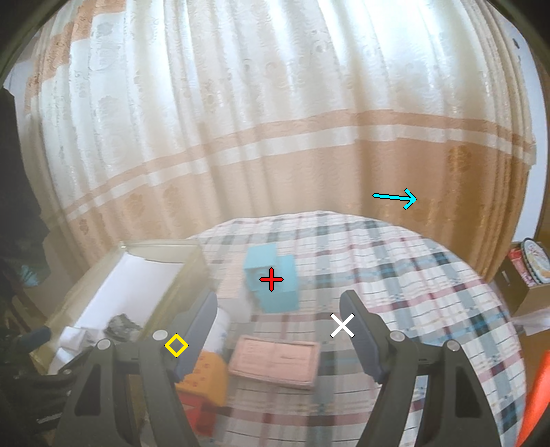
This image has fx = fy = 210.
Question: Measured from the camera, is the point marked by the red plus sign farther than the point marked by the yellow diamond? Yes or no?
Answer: yes

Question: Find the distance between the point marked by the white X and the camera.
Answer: Close to 18.9 centimeters.

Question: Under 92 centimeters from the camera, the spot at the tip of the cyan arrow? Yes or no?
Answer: yes

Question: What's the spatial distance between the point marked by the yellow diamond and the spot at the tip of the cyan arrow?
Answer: Roughly 57.8 centimeters in a straight line.

